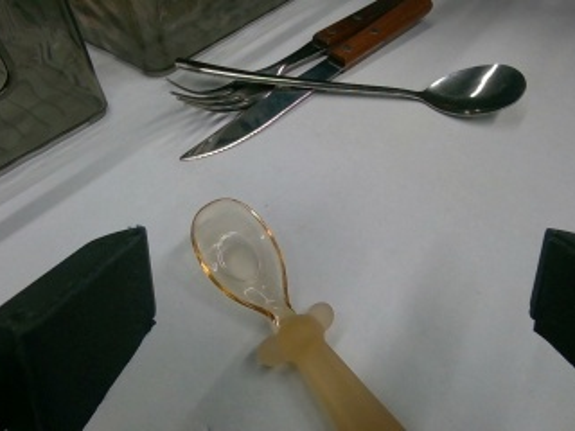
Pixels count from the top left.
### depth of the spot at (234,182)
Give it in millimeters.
The spot at (234,182) is at a depth of 171 millimeters.

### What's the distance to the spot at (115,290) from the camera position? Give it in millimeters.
The range from the camera to the spot at (115,290) is 73 millimeters.

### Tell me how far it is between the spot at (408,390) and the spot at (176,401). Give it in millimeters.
The segment joining the spot at (408,390) and the spot at (176,401) has a length of 71 millimeters.

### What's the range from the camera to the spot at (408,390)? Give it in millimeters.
The image puts the spot at (408,390) at a depth of 120 millimeters.

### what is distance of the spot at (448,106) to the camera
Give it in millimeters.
The z-distance from the camera to the spot at (448,106) is 203 millimeters.

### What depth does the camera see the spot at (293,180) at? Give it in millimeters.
Judging by eye, the spot at (293,180) is 172 millimeters from the camera.

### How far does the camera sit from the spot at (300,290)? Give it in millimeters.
The camera depth at the spot at (300,290) is 140 millimeters.

